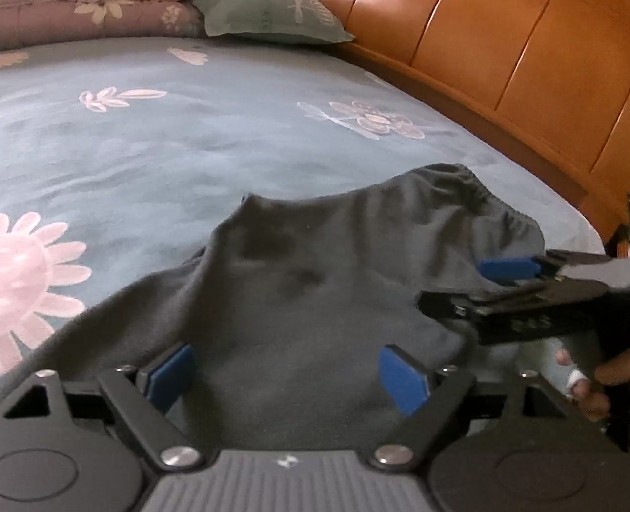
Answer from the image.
Could you check if the blue flowered sheet located at 120,144 is closer to the camera than 20 cm? No
What distance separates the wooden headboard located at 511,56 from the camera? Use a full sentence. The z-distance from the camera to the wooden headboard located at 511,56 is 64.2 cm.
camera-to-point 451,251 minus camera-to-point 151,336? Use a full sentence. The depth offset of point 451,251 relative to point 151,336 is 15.2 cm.
Find the distance between the blue flowered sheet located at 120,144 and point 451,251. Use a full sentence. A string stretched from the blue flowered sheet located at 120,144 to point 451,251 would measure 31.0 cm.
How far from point 407,254 is point 19,313? Use a full sentence. The vector from point 19,313 to point 407,254 has a length of 26.3 cm.
How far from the camera would you say point 415,9 is? Use a full sentence. From where the picture was taken, point 415,9 is about 76.8 cm away.
If I'm looking through this camera, how far away is point 530,287? Use a full sentence. In this image, the depth of point 530,287 is roughly 18.8 cm.
how far away is the wooden headboard located at 511,56 from point 415,9
Use a full sentence. Taking depth into account, point 415,9 and the wooden headboard located at 511,56 are 29.3 cm apart.
